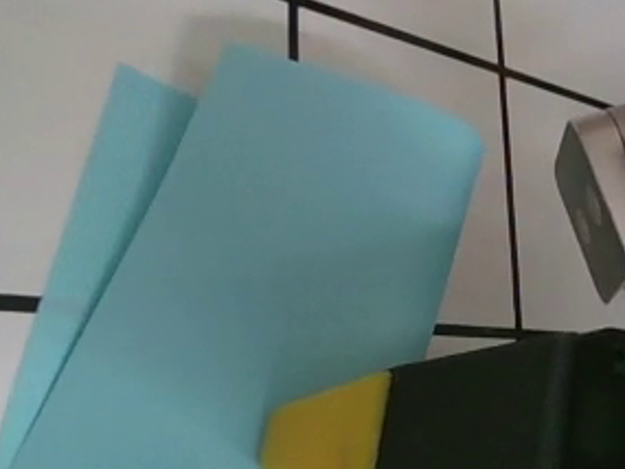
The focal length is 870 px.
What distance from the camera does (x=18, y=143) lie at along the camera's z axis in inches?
8.13

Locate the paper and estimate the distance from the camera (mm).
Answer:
(259,250), 238 mm

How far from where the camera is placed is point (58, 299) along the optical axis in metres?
0.206

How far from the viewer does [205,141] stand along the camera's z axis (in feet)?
0.773

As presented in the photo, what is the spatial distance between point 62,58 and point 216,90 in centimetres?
4.3

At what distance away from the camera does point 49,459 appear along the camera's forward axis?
0.199 meters

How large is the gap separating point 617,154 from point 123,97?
12.4 cm

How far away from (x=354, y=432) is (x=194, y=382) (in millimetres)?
60

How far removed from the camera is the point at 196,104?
0.239 meters

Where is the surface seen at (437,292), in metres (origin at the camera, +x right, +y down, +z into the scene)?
(0.038, 0.018, 0.267)

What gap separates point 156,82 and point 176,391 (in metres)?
0.082

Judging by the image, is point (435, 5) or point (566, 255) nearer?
point (435, 5)

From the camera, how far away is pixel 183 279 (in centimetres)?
22.5

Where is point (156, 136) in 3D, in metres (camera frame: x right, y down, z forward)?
(-0.041, -0.026, 0.230)

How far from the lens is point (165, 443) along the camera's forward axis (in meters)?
0.215

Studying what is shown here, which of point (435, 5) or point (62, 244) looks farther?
point (435, 5)

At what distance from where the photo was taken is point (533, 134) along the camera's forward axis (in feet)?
1.103

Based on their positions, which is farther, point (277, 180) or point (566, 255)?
point (566, 255)
